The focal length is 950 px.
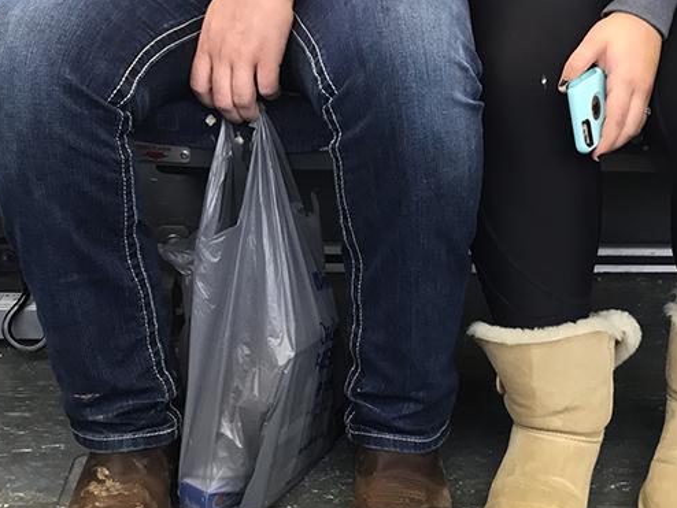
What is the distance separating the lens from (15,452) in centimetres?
126

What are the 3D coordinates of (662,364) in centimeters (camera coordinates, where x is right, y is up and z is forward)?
(52, -18, 149)

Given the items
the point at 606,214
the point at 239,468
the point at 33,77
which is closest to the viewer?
the point at 33,77

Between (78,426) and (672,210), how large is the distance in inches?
27.5

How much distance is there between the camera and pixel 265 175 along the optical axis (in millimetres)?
1046

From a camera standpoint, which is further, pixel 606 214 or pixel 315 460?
pixel 606 214

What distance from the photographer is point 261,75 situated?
0.98 metres

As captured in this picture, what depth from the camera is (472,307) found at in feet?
5.40

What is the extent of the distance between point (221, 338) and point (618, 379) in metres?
0.69

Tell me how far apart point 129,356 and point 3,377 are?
1.74ft

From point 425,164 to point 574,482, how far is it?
402mm

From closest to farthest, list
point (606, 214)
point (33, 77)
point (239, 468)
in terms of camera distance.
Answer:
1. point (33, 77)
2. point (239, 468)
3. point (606, 214)

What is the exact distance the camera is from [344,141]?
3.12 ft

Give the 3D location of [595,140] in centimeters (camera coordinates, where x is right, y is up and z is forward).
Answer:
(25, 11, 92)

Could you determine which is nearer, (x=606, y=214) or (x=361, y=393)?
(x=361, y=393)

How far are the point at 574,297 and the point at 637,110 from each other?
0.67ft

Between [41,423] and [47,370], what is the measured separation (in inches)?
6.6

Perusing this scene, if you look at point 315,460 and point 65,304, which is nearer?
point 65,304

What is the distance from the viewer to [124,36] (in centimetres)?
96

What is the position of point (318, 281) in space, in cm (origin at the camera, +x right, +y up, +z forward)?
(-2, -3, 112)

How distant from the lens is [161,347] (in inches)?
41.6

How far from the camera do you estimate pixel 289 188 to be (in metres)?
1.10

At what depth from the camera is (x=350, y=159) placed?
37.5 inches
